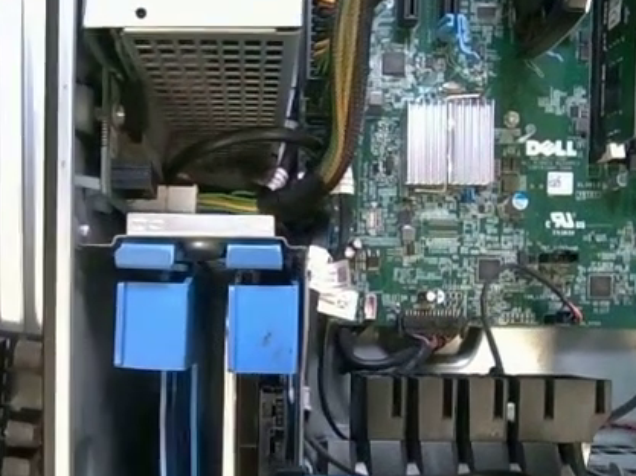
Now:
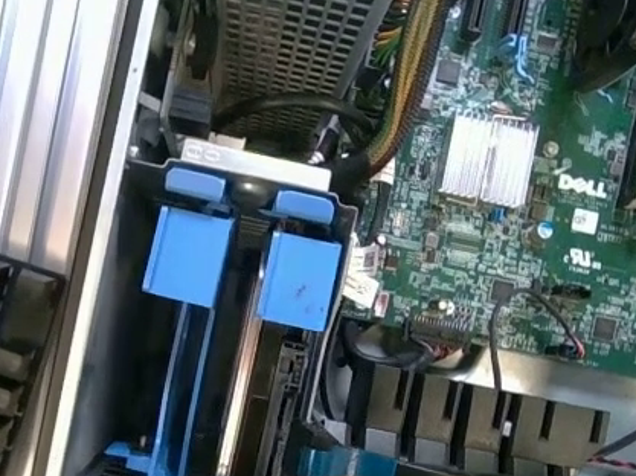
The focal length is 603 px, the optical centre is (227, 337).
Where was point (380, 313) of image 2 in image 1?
[371, 315]
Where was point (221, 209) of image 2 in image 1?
[178, 269]
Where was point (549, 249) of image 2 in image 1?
[529, 218]
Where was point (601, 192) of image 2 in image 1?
[571, 151]
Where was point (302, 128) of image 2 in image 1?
[257, 153]
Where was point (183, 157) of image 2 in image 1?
[129, 232]
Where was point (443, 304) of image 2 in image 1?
[431, 294]
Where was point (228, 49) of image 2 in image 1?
[161, 103]
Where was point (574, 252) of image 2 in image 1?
[555, 216]
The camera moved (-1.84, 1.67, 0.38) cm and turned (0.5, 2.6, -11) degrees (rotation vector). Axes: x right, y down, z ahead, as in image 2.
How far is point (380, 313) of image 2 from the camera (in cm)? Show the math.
In image 1: (371, 315)
Lens distortion: small
Corrected for the turn = (371, 315) rotated by (-0.5, -2.6, 11) degrees = (344, 345)
Disparity in x = 344 - 380 = -36 px
Pixels from centre = 344 - 227 = 117 px
Depth = (focal length × move right - pixels from centre × move ahead) / disparity = (603 × (-1.84) - 117 × 0.38) / (-36) = (-1109.52 - 44.46) / (-36) = -1153.98 / (-36) = 32.1 cm
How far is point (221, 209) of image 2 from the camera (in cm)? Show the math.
In image 1: (178, 269)
Lens distortion: small
Corrected for the turn = (178, 269) rotated by (-0.5, -2.6, 11) degrees = (164, 263)
Disparity in x = 164 - 221 = -57 px
Pixels from centre = 164 - 227 = -63 px
Depth = (focal length × move right - pixels from centre × move ahead) / disparity = (603 × (-1.84) - (-63) × 0.38) / (-57) = (-1109.52 - (-23.94)) / (-57) = -1085.58 / (-57) = 19.0 cm
